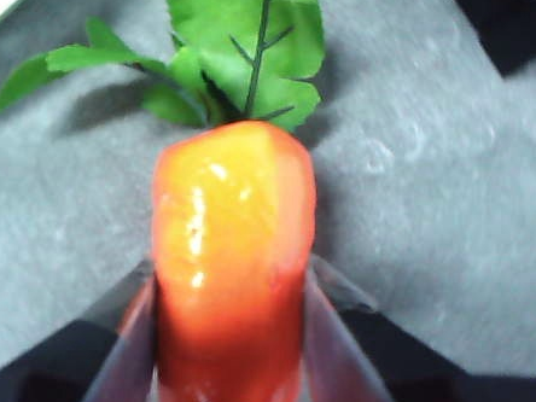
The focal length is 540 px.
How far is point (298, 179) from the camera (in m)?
0.12
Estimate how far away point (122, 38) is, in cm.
15.9
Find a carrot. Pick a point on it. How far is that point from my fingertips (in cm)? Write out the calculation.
Where the fingertips would meet: at (230, 269), depth ≈ 13.4 cm
Carrot: at (233, 229), depth ≈ 11.1 cm
Ahead = object depth − fingertip depth = 11.1 − 13.4 = -2.3 cm
Right of the fingertips ≈ 0.1 cm
Down from the fingertips ≈ -1.3 cm
Distance = √(ahead² + right² + down²) = √((-2.3)² + 0.1² + (-1.3)²) = 2.6 cm
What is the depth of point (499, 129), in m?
0.17
